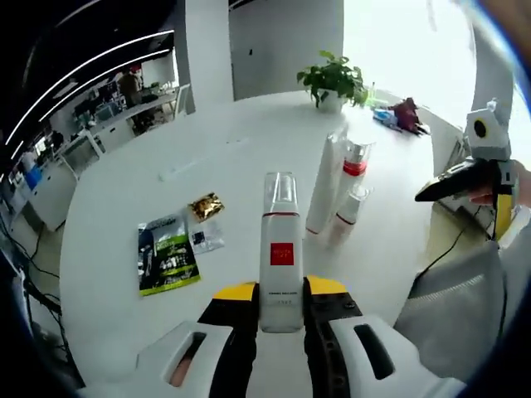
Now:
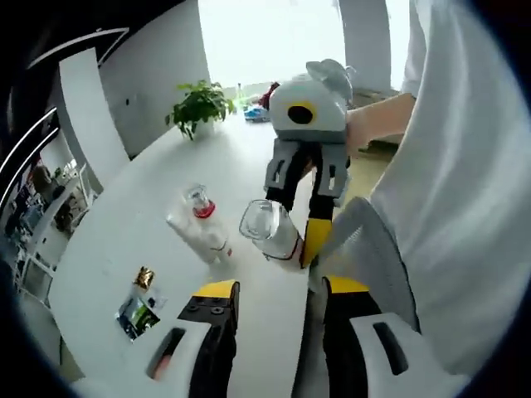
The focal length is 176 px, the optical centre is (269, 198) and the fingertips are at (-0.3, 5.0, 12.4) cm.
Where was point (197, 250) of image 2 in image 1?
[315, 207]
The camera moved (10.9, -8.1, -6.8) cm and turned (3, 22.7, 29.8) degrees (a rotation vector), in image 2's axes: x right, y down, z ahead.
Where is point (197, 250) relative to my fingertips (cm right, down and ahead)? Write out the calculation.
In image 1: (315, 207)
Lens distortion: too large to triangulate
Estimated depth ≈ 29.4 cm
Right of the camera ≈ -13.1 cm
Down from the camera ≈ 9.6 cm
From the fingertips = (right, down, depth) − fingertips = (-13.1, 9.6, 29.4) − (-0.3, 5.0, 12.4) = (-12.8, 4.6, 17.0) cm
Between the fingers? no
